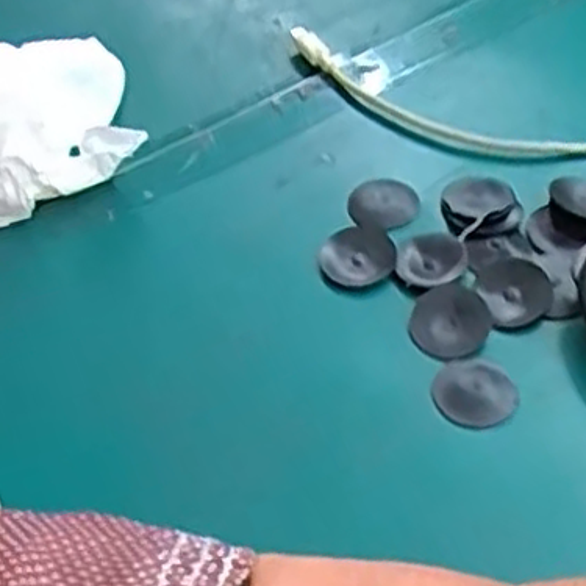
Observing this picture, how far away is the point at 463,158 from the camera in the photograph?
40.8 cm

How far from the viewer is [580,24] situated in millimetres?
482

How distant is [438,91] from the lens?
0.445 meters

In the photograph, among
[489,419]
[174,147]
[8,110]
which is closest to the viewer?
[489,419]

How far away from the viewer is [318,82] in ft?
1.455

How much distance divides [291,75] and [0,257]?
0.158m

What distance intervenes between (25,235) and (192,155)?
77mm

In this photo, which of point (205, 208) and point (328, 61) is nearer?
point (205, 208)

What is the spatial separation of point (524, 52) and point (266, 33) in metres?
0.119

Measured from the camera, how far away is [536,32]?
0.470 metres

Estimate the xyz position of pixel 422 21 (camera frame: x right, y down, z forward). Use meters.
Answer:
(0.061, -0.127, 0.471)

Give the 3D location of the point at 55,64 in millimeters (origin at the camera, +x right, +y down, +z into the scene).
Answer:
(-95, -91, 397)

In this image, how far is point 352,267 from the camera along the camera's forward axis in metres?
0.371

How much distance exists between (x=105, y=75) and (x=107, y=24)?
43 mm

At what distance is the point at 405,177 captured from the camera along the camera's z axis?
40.6cm

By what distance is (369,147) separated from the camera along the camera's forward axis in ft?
1.357

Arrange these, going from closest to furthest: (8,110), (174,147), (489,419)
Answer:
(489,419) < (8,110) < (174,147)

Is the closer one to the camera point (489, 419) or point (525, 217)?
point (489, 419)

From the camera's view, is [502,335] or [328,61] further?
[328,61]

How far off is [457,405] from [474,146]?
0.124 meters

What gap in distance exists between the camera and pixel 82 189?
40.4 cm

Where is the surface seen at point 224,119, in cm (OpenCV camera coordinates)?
(-2.9, -7.3, 42.3)

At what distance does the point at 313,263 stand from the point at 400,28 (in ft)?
0.499
